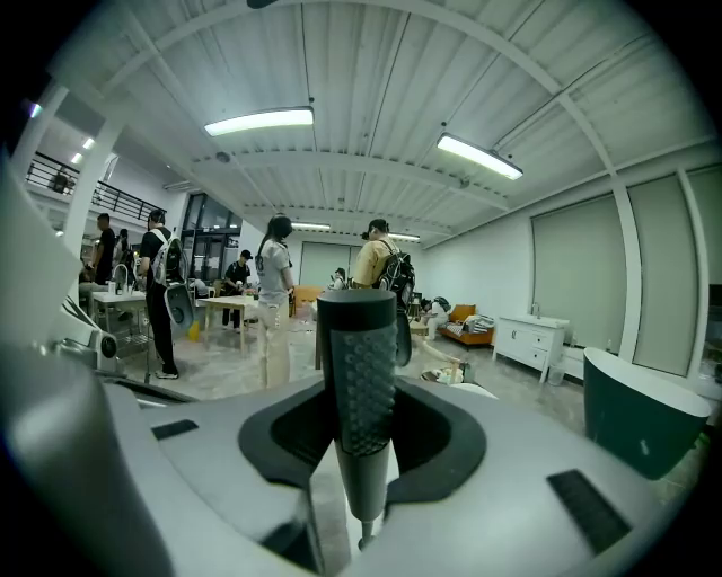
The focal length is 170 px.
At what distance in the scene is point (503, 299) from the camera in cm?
283.0

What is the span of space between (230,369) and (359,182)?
3.41 metres

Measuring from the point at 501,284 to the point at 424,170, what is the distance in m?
2.62

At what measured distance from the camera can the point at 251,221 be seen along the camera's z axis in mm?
4090

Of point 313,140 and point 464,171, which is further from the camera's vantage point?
point 464,171

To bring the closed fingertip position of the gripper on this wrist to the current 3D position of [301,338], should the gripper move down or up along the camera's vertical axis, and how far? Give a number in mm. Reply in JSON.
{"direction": "down", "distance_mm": 903}

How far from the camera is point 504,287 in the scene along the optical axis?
281.6 centimetres

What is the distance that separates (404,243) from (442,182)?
10.378 ft

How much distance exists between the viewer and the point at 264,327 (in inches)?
52.84

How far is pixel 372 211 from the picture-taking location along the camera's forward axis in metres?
3.94

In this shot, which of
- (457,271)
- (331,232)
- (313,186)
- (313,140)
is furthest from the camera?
(331,232)

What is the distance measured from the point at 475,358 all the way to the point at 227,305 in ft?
12.61

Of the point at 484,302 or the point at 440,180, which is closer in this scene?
the point at 440,180

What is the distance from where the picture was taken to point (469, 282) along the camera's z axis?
380.7cm

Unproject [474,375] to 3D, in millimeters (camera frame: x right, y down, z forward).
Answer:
(788, 619, 1018)

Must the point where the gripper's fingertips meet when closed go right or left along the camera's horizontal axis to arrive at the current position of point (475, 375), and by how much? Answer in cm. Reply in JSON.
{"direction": "right", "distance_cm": 152.7}

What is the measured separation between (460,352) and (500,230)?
8.662 ft

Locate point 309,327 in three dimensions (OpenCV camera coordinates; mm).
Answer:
(-1333, 933, 4017)

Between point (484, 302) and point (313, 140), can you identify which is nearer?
point (313, 140)

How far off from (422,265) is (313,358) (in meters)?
4.57

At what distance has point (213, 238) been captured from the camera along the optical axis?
4.70m

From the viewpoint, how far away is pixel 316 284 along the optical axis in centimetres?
531.5

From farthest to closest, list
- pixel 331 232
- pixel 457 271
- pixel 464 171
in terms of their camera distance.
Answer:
pixel 331 232 > pixel 457 271 > pixel 464 171

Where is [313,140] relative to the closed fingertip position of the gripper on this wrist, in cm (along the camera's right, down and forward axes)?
(-65.9, -200.3, 164.9)

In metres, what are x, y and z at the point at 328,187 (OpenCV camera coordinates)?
(-0.680, -1.967, 2.968)

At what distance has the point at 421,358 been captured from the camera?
2618mm

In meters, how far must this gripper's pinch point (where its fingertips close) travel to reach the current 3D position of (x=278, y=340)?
1.43
